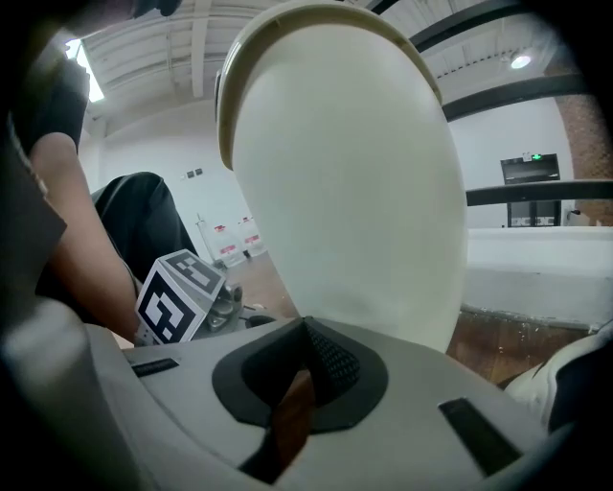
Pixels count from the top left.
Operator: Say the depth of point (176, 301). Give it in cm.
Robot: ~8.7 centimeters
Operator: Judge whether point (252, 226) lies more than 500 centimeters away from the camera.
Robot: nope
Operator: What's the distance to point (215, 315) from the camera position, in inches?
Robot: ~5.0 inches
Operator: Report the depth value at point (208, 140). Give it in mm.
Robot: ~1896 millimeters
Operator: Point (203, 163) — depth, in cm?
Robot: ~190.1 centimeters
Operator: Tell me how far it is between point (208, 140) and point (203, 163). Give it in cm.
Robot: ~46.3 centimeters
